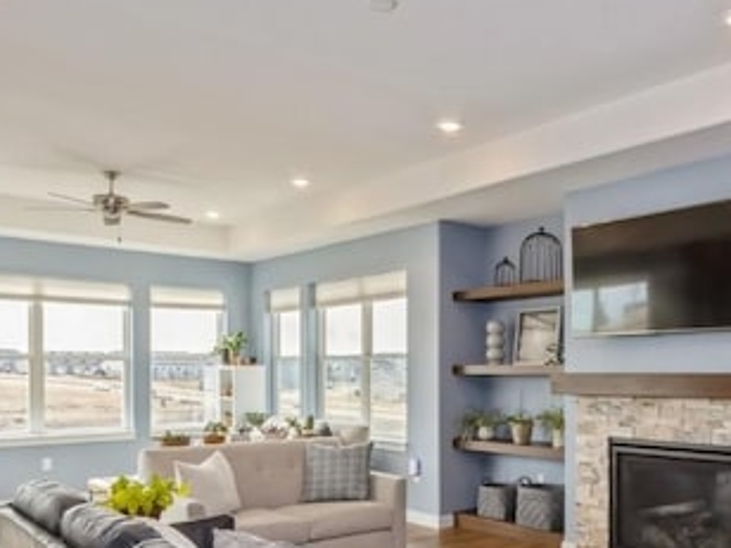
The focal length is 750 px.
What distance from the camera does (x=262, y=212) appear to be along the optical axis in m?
8.27

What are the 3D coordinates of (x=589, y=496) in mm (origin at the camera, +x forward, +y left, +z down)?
(5076, -1601, 1598)

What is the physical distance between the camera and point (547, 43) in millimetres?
3764

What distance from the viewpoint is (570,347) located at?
5.38m

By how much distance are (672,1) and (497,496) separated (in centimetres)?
434

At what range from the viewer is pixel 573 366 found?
535cm

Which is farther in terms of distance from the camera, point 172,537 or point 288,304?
point 288,304

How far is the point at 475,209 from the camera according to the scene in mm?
6321

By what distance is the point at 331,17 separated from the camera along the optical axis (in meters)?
3.66

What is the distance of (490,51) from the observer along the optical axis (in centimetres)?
389

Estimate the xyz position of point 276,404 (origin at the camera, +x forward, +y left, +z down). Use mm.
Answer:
(9229, 1024, 1588)

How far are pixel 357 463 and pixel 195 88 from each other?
256 centimetres

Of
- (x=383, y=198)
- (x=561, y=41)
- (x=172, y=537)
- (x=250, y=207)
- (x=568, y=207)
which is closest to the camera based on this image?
(x=172, y=537)

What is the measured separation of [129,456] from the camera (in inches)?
342

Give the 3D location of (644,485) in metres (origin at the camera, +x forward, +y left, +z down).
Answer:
(4.77, -1.89, 1.43)

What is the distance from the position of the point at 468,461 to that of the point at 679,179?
10.8ft

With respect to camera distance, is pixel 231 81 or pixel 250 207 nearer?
pixel 231 81

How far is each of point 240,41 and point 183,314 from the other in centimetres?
581

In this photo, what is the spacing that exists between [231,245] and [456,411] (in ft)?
11.8

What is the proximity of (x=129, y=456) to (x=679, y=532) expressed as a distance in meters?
6.22

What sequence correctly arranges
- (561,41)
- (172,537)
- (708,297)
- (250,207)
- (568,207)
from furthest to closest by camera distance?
(250,207) > (568,207) > (708,297) > (561,41) > (172,537)

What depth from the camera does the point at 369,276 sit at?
7.68 meters

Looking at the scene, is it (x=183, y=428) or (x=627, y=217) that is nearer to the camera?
(x=627, y=217)
